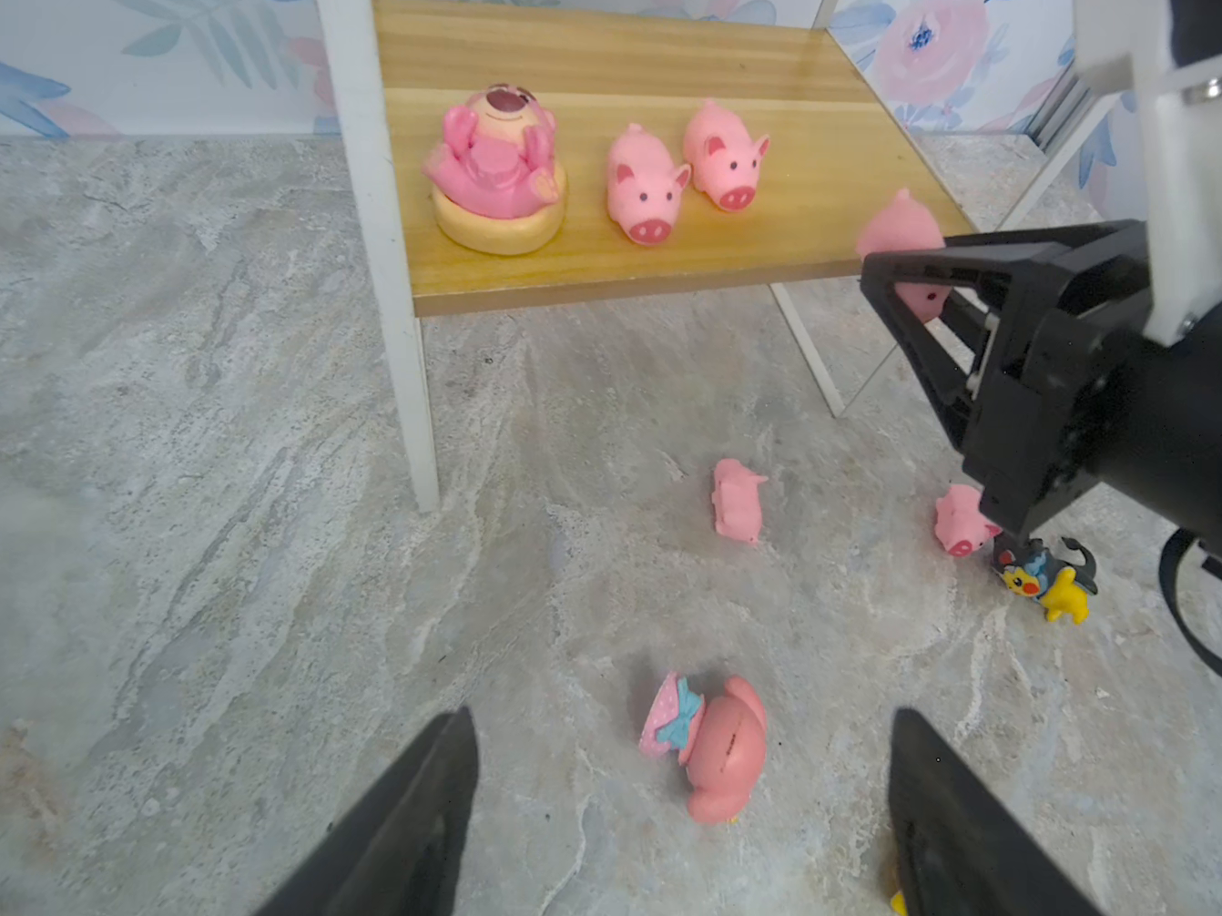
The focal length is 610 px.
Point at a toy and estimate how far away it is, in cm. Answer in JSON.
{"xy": [713, 728], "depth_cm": 28.4}
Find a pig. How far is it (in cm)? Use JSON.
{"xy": [646, 186], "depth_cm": 24.5}
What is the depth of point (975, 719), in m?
0.350
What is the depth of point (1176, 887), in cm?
32.6
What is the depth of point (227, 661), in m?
0.283
